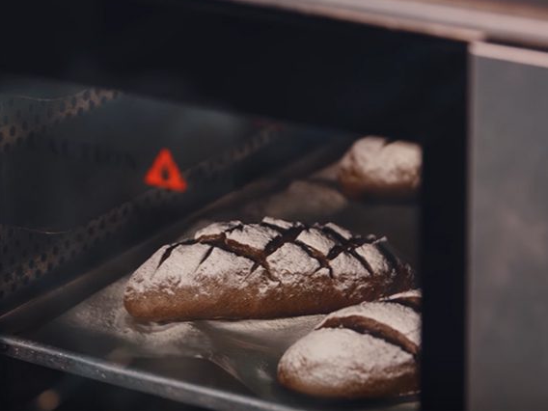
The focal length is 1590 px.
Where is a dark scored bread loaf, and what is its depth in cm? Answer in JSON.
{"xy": [263, 272], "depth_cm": 136.4}
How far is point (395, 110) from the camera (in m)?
0.96
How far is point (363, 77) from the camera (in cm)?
96.6
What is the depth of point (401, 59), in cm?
95.7
